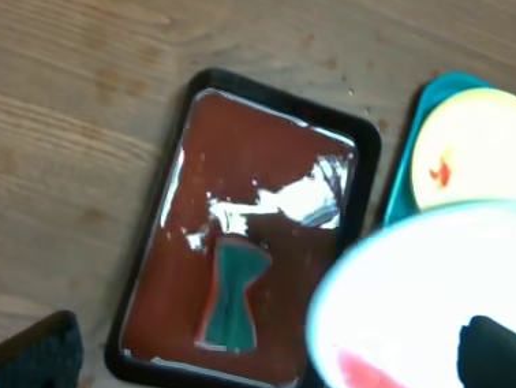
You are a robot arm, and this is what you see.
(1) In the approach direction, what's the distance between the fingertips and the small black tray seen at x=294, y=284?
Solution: 10.3 in
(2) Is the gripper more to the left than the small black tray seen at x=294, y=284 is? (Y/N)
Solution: Y
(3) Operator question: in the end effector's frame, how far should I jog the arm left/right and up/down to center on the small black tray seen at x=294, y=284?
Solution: right by 0.8 in, down by 8.0 in
